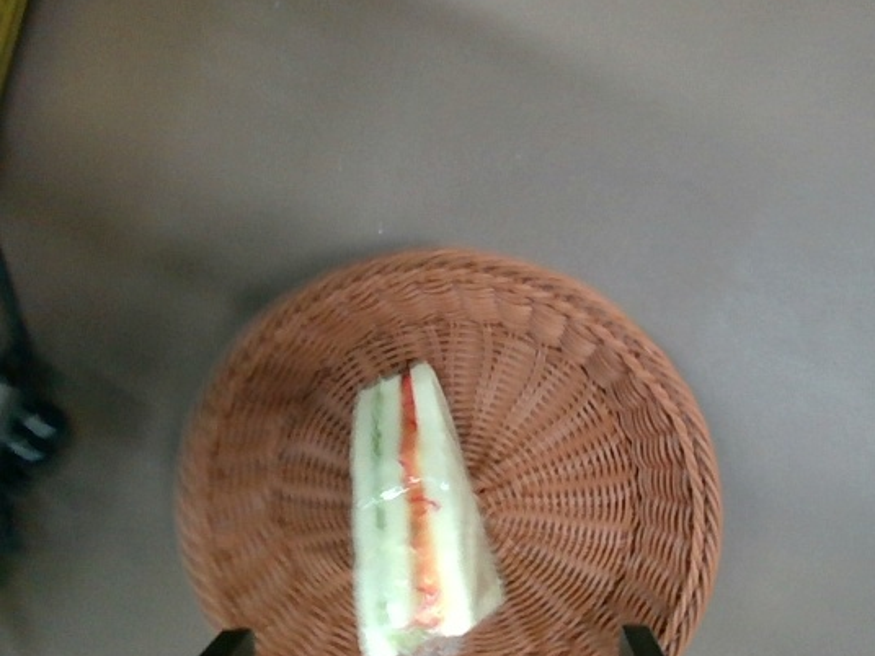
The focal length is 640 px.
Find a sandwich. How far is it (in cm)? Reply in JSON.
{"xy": [415, 524], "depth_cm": 29.7}
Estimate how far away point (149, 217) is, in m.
0.37
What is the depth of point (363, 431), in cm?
33.8
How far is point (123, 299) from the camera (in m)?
0.38
